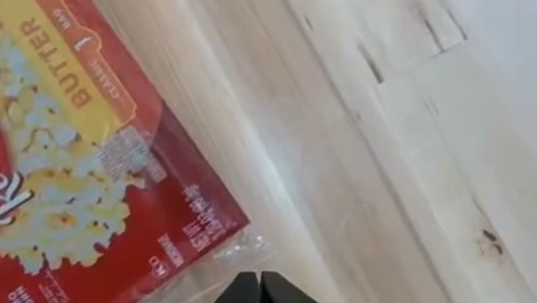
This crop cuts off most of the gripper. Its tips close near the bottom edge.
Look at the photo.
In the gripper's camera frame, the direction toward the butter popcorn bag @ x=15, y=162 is up.
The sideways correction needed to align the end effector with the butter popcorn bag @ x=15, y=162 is 7.4 centimeters left.
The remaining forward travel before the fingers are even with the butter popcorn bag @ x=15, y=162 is 3.7 centimeters.
